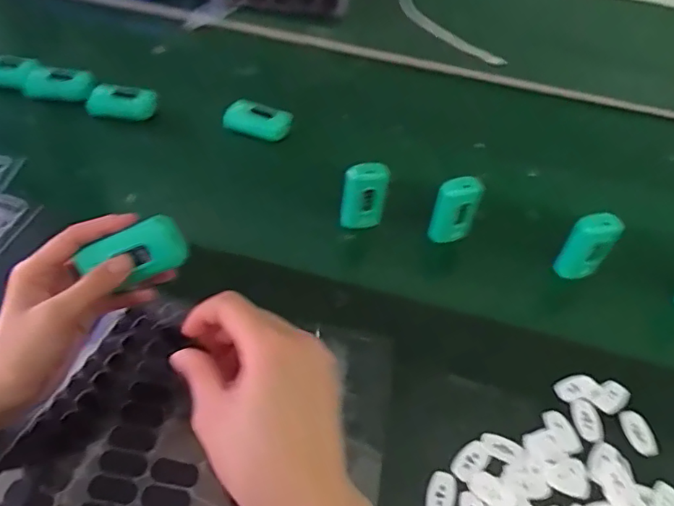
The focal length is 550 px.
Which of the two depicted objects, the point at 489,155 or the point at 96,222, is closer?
the point at 96,222

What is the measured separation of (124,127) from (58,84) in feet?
0.32

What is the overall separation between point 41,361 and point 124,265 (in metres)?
0.07

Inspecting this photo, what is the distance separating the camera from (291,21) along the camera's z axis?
79.0 centimetres

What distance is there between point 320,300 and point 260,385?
198 millimetres

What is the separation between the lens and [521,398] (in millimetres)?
420

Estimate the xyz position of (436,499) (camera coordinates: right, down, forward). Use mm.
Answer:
(67, 166, 371)

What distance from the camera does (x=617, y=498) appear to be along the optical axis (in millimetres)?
376

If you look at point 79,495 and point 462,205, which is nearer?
point 79,495

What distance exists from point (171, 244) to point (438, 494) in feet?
0.81

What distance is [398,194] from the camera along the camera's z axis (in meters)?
0.56

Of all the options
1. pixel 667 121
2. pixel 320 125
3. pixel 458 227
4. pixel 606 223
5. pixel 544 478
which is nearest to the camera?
pixel 544 478

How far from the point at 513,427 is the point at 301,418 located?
211 mm

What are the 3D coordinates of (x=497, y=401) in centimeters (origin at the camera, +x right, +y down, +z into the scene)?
(12.2, 11.2, 41.7)

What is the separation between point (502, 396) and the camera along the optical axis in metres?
0.42

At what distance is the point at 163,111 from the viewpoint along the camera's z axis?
1.983 feet

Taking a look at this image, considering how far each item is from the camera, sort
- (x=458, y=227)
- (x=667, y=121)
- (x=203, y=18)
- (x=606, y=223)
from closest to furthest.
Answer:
(x=606, y=223)
(x=458, y=227)
(x=667, y=121)
(x=203, y=18)

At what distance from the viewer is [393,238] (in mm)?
541

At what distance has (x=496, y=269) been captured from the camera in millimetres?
540

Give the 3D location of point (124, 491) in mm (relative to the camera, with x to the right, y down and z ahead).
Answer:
(-134, 151, 347)

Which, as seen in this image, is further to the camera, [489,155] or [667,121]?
[667,121]

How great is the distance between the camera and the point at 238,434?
0.848 feet

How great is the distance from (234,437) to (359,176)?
0.29 m
